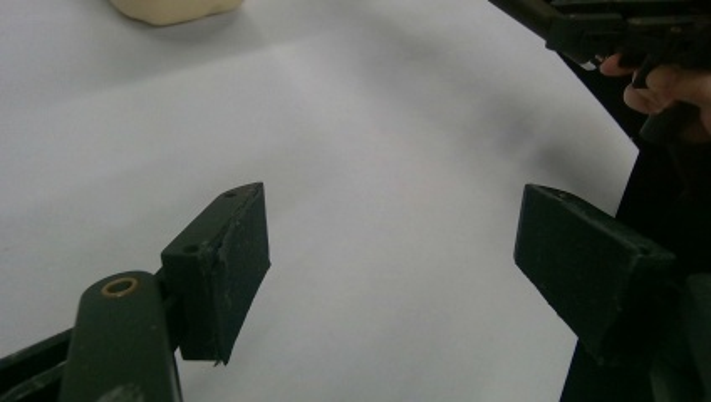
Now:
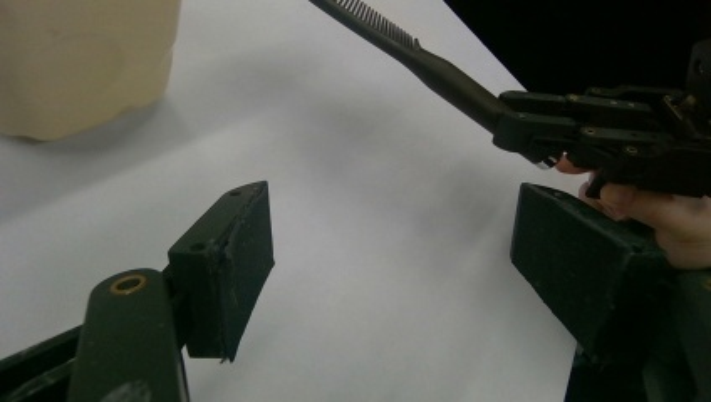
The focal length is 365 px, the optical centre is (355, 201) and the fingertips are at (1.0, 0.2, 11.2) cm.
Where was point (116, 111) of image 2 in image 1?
[207, 9]
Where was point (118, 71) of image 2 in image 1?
out of view
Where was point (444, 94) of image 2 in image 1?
[500, 3]
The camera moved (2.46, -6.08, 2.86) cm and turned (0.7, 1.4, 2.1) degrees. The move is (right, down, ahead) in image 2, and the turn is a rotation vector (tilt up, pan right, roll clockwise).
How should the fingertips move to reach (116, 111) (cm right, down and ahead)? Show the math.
In image 1: (207, 9)
Lens distortion: small
Without the rotation = (207, 9) rotated by (-0.7, -1.4, -2.1) degrees = (191, 18)
Parallax in y = 18 − 111 = -93 px
Pixels from centre = 18 − 201 = -183 px
Depth = (focal length × move down − pixels from centre × move ahead) / parallax = (365 × (-6.08) − (-183) × 2.86) / (-93) = (-2219.2 − (-523.38)) / (-93) = -1695.82 / (-93) = 18.2 cm
Right of the camera = (x − centre x) × depth / focal length = (116 − 355) × 18.2 / 365 = -11.9 cm
Down from the camera = (y − centre y) × depth / focal length = (111 − 201) × 18.2 / 365 = -4.5 cm
Offset = (right, down, depth) − fingertips = (-11.9, -4.5, 18.2) − (1.0, 0.2, 11.2) = (-12.9, -4.7, 7.0) cm
Between the fingers? no
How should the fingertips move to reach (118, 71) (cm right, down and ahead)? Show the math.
In image 1: out of view, so can't triangulate
Estimated depth ≈ 15.7 cm
Right of the camera ≈ -10.3 cm
Down from the camera ≈ -5.7 cm
Offset = (right, down, depth) − fingertips = (-10.3, -5.7, 15.7) − (1.0, 0.2, 11.2) = (-11.3, -5.9, 4.5) cm
Between the fingers? no
